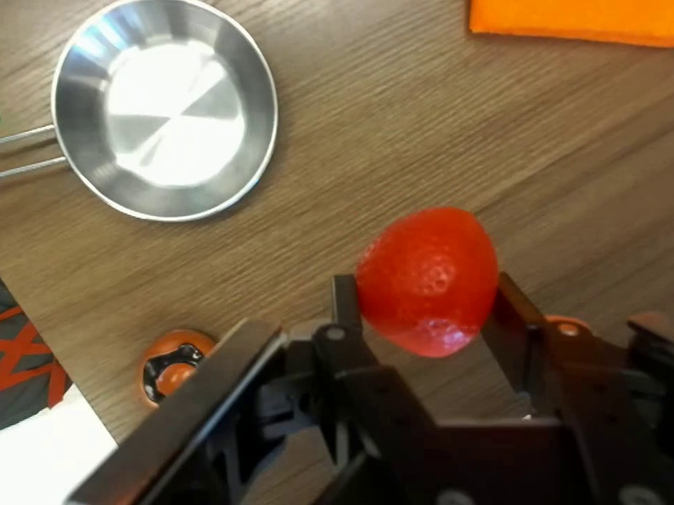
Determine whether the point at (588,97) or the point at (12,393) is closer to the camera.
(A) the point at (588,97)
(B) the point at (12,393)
A
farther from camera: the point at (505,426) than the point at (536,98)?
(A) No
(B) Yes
A
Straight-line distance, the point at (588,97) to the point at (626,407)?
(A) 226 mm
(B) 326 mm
B
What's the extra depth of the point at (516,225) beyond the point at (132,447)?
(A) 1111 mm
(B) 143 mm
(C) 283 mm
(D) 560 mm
C
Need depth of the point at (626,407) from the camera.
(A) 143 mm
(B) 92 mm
B
